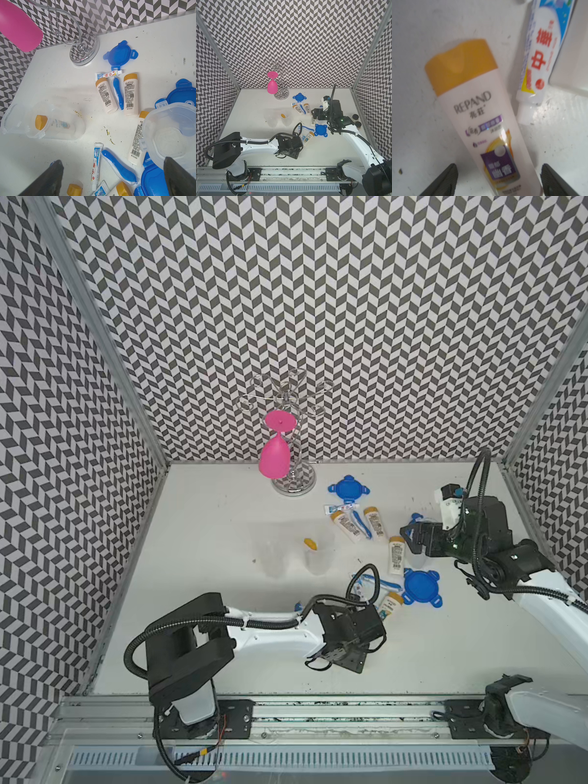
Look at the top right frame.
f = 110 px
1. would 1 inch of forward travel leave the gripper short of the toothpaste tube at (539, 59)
no
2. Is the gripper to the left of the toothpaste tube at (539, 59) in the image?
yes
